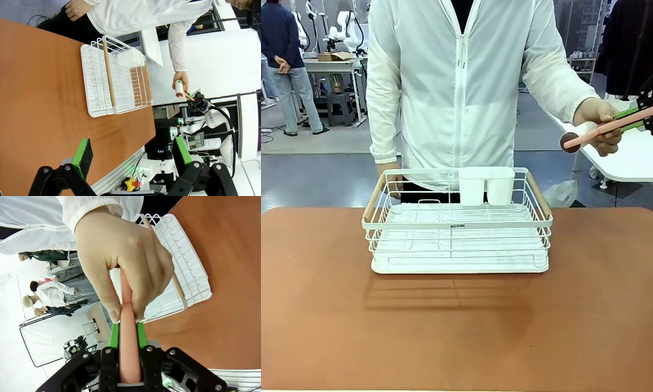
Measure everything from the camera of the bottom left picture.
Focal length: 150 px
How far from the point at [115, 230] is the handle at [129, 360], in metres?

0.136 metres.

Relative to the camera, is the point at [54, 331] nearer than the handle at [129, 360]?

No.

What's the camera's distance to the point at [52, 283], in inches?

72.2 inches.

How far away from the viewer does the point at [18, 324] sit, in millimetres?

3262 millimetres.

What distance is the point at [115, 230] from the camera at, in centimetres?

15.8 centimetres.

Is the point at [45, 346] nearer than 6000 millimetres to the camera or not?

Yes.

